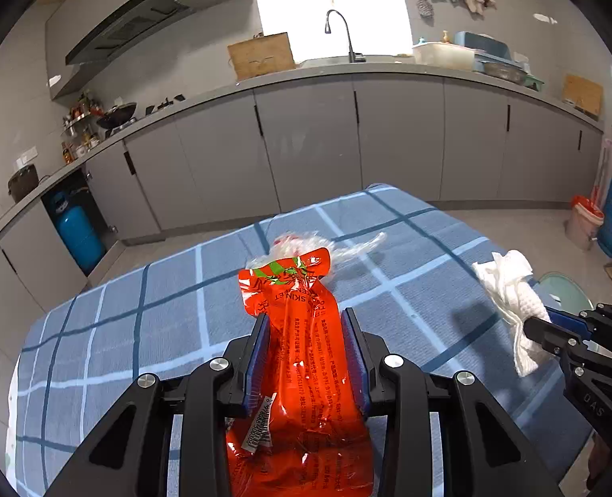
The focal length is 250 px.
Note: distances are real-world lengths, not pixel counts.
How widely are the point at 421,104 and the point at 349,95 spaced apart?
0.32m

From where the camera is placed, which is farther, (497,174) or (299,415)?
(497,174)

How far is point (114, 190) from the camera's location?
118.7cm

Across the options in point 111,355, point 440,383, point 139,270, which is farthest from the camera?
point 139,270

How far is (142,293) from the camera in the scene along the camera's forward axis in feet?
1.03

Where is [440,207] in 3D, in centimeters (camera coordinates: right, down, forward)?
(72.8, -22.7, 118.5)

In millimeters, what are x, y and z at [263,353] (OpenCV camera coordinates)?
(-17, 42, 92)

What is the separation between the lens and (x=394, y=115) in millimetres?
919

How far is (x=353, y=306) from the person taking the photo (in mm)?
251

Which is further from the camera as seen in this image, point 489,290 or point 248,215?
point 248,215

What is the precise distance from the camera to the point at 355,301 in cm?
25.5

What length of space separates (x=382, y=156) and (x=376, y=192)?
72.6 cm

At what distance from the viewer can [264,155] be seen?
1085 mm

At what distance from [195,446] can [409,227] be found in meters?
0.36

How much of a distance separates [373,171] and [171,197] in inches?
42.69

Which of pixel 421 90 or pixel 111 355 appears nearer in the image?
pixel 111 355

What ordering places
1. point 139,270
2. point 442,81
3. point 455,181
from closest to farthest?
point 139,270
point 442,81
point 455,181

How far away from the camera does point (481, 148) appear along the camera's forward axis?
938 mm

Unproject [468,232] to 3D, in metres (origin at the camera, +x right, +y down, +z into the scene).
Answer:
(0.243, -0.026, 0.311)

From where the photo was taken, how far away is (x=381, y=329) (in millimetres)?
223

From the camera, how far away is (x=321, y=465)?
0.07 metres

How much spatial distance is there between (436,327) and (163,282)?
1.186ft

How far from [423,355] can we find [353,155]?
40.16 inches
